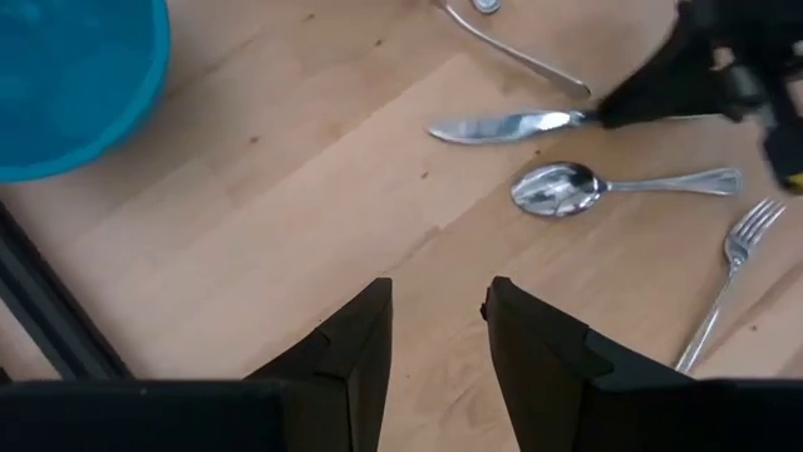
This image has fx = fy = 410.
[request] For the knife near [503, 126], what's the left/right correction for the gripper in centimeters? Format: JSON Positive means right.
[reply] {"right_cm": 6.1}
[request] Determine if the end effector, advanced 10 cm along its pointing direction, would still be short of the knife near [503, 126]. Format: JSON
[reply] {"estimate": true}
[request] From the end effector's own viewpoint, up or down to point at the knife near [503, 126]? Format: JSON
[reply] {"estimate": "up"}
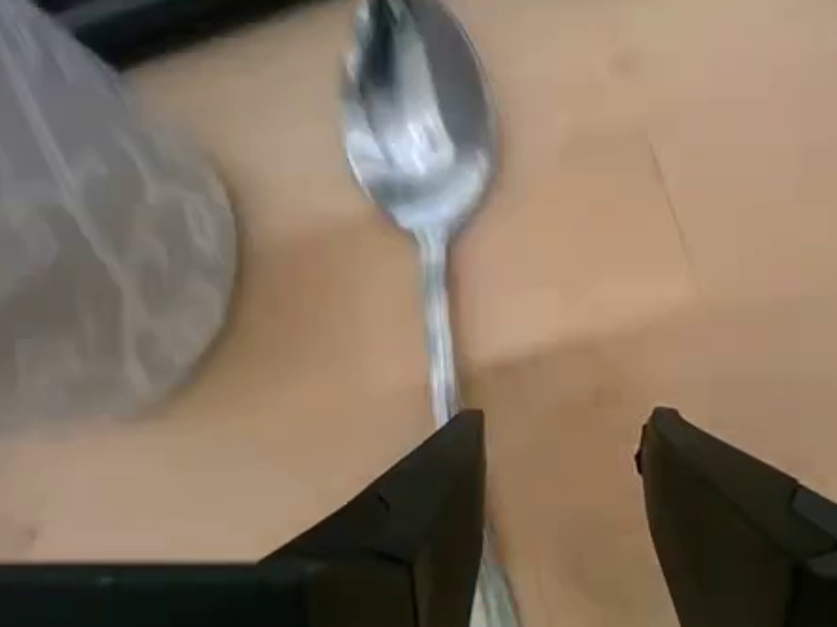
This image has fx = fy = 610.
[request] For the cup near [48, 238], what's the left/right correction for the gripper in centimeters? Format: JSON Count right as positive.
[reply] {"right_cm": -8.4}
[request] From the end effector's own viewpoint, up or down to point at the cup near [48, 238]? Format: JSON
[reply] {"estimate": "up"}
